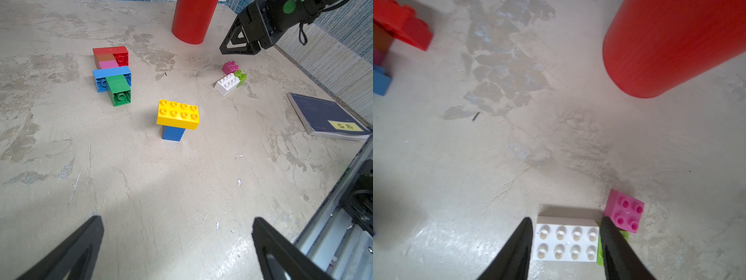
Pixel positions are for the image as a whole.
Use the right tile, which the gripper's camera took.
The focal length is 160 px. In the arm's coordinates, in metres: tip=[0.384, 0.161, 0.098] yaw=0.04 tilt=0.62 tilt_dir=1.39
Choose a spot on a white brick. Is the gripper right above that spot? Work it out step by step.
White brick: at (565, 242)
Going straight down, the gripper lands at: (556, 198)
Error right in the picture ≈ 0.009 m
Error up in the picture ≈ -0.036 m
Picture right, in the arm's axes = (cos(yaw), sin(yaw)) = (cos(0.04), sin(0.04)) = (0.999, 0.040)
Picture up, in the arm's axes = (-sin(yaw), cos(yaw)) = (-0.040, 0.999)
Move = error right × picture right + error up × picture up = 0.009 × (0.999, 0.040) + (-0.036) × (-0.040, 0.999) = (0.010, -0.036) m
New position = tip + move = (0.384, 0.161) + (0.010, -0.036) = (0.394, 0.125) m
Length of the move = √(0.010² + (-0.036)²) = 0.037 m
Lined up (within 0.02 m)? 0.037 ≥ 0.02, so no
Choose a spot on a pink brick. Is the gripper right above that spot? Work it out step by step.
Pink brick: at (626, 214)
Going straight down, the gripper lands at: (556, 198)
Error right in the picture ≈ 0.073 m
Error up in the picture ≈ -0.014 m
Picture right, in the arm's axes = (cos(yaw), sin(yaw)) = (cos(0.04), sin(0.04)) = (0.999, 0.040)
Picture up, in the arm's axes = (-sin(yaw), cos(yaw)) = (-0.040, 0.999)
Move = error right × picture right + error up × picture up = 0.073 × (0.999, 0.040) + (-0.014) × (-0.040, 0.999) = (0.073, -0.011) m
New position = tip + move = (0.384, 0.161) + (0.073, -0.011) = (0.457, 0.150) m
Length of the move = √(0.073² + (-0.011)²) = 0.074 m
Lined up (within 0.02 m)? 0.074 ≥ 0.02, so no
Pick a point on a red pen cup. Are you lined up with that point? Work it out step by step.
Red pen cup: at (684, 43)
Going straight down, the gripper lands at: (556, 198)
Error right in the picture ≈ 0.086 m
Error up in the picture ≈ 0.118 m
Picture right, in the arm's axes = (cos(yaw), sin(yaw)) = (cos(0.04), sin(0.04)) = (0.999, 0.040)
Picture up, in the arm's axes = (-sin(yaw), cos(yaw)) = (-0.040, 0.999)
Move = error right × picture right + error up × picture up = 0.086 × (0.999, 0.040) + 0.118 × (-0.040, 0.999) = (0.081, 0.121) m
New position = tip + move = (0.384, 0.161) + (0.081, 0.121) = (0.465, 0.282) m
Length of the move = √(0.081² + 0.121²) = 0.146 m
Lined up (within 0.02 m)? 0.146 ≥ 0.02, so no
